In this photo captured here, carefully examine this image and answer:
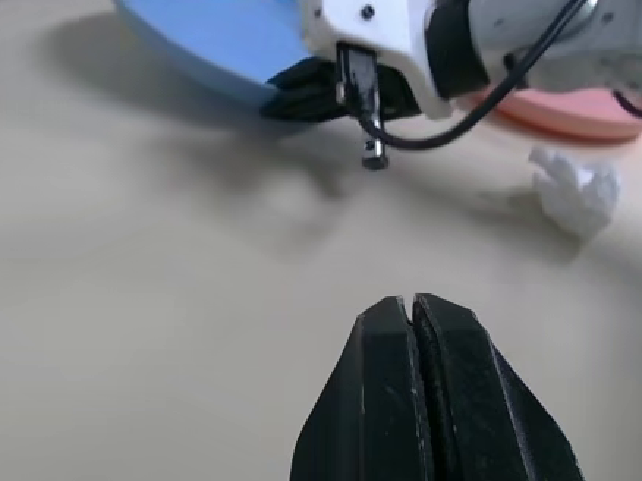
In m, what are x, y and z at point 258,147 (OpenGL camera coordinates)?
(-0.036, 0.054, -0.344)

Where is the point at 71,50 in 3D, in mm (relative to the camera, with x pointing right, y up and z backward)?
(-171, 130, -412)

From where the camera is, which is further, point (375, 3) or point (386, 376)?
point (375, 3)

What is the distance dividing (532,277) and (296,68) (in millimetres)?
173

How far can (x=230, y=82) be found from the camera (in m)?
0.33

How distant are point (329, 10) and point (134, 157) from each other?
0.13 meters

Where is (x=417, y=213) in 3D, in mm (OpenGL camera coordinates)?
(53, 15, -317)

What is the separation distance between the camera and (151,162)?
31.5cm

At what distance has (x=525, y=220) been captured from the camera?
32.9 cm

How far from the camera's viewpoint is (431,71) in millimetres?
292

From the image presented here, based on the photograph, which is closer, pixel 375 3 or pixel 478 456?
pixel 478 456

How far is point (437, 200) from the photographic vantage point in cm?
33.1

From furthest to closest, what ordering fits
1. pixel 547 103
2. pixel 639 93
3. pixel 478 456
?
pixel 547 103
pixel 639 93
pixel 478 456

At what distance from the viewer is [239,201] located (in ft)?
0.99

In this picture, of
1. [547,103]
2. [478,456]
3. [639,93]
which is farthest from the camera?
[547,103]

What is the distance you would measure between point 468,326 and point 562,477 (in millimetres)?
24

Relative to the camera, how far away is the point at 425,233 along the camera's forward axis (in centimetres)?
30.3

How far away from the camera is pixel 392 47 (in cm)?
27.2

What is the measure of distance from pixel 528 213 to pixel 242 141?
17.2 centimetres

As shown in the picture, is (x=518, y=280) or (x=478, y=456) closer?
(x=478, y=456)

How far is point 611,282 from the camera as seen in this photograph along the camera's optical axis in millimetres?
295

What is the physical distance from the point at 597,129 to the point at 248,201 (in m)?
0.28

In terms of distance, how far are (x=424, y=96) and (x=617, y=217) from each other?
150mm
